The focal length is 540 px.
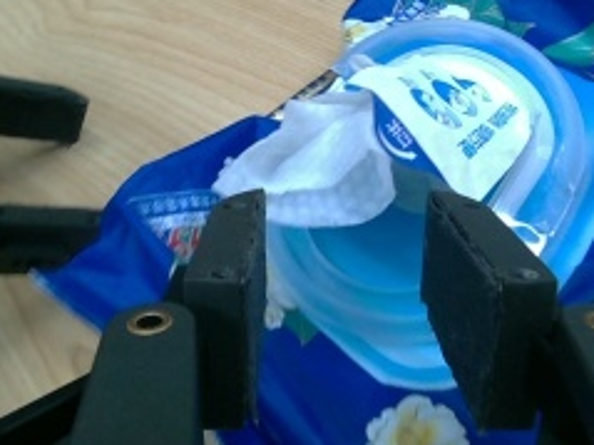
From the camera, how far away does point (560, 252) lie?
0.463 feet

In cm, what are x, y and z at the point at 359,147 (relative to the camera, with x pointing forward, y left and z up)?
(11.6, -1.3, 1.6)

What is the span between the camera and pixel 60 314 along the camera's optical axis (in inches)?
7.22

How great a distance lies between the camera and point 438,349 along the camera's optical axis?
13.2 cm

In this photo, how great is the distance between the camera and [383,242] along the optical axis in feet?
0.453

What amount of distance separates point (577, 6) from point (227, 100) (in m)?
0.137

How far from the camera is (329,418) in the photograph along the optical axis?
4.49 inches

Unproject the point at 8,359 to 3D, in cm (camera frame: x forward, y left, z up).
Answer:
(17.8, 9.4, -4.4)

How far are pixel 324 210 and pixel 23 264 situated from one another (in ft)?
0.330

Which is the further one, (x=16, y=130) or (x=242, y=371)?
(x=16, y=130)

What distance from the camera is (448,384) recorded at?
4.76 inches

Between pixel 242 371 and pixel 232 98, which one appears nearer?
pixel 242 371

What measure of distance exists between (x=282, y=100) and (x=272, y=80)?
0.046ft

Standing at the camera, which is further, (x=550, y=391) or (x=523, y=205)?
(x=523, y=205)

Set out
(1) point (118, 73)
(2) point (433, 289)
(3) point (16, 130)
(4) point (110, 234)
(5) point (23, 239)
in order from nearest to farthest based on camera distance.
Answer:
(2) point (433, 289), (4) point (110, 234), (5) point (23, 239), (3) point (16, 130), (1) point (118, 73)

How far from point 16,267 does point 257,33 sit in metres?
0.150

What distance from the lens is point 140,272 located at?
0.131 meters

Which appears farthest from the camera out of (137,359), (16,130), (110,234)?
(16,130)

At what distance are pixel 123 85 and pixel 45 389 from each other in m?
0.140

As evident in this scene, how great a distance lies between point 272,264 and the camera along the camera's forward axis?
146 mm

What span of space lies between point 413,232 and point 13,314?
140 millimetres

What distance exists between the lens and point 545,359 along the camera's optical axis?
7.0cm

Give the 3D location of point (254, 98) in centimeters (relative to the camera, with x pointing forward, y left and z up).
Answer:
(22.5, 1.8, 5.2)
